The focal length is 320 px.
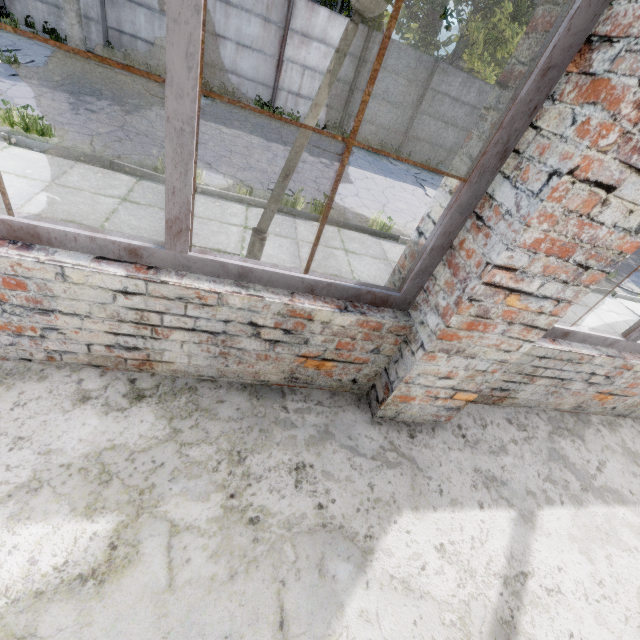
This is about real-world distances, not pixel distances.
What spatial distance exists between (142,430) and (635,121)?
7.71 feet

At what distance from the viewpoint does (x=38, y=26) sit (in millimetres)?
11047

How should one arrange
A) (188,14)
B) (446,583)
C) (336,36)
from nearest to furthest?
(188,14), (446,583), (336,36)

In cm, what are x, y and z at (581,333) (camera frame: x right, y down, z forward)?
(186, 10, 228)

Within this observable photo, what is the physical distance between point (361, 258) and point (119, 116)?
711 cm

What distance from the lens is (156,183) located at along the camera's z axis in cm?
606

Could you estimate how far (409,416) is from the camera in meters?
2.18

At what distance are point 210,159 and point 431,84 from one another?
11077 mm

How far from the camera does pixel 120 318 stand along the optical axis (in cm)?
158

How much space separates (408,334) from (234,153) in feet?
28.1

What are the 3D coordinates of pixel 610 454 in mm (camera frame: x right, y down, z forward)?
(2395, 1109, 2639)

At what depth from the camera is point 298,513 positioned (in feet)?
5.22

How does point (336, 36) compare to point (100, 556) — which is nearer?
point (100, 556)

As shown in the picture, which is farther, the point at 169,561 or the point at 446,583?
the point at 446,583

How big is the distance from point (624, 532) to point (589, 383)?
1010 mm

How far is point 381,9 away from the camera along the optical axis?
2182 millimetres

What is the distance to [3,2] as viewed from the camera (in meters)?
10.6

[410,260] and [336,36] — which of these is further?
[336,36]

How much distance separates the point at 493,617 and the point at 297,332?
1674 mm

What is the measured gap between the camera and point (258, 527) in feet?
4.91

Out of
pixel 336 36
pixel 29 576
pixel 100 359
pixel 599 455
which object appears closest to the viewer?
pixel 29 576

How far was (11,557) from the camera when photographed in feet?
3.89

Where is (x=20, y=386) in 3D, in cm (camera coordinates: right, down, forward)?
(-151, 34, 162)
